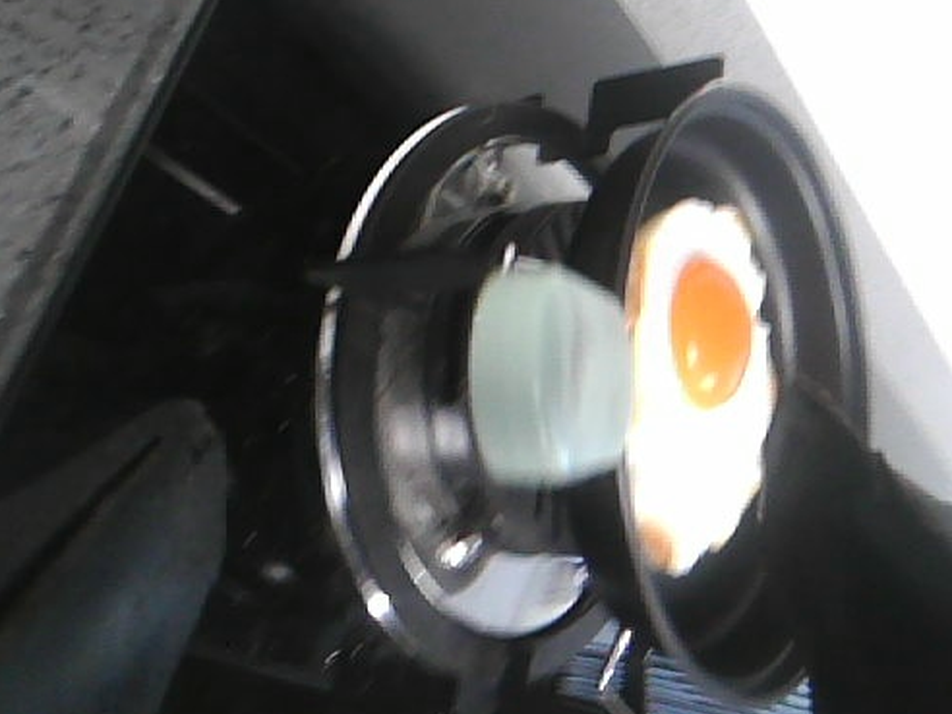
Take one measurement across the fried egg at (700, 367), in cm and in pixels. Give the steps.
Physical size: about 10.2 cm
Edges: (700, 202), (700, 558)
Size in the image = 558 - 202 = 356 px
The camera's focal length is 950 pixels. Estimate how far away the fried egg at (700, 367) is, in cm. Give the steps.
Distance = focal length * physical size / size in the image = 950 * 10.2 / 356 = 27.2 cm
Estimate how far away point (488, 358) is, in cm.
13.3
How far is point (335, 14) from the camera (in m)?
0.267
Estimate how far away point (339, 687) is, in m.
0.248
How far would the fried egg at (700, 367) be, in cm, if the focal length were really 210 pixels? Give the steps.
Distance = focal length * physical size / size in the image = 210 * 10.2 / 356 = 6.0 cm
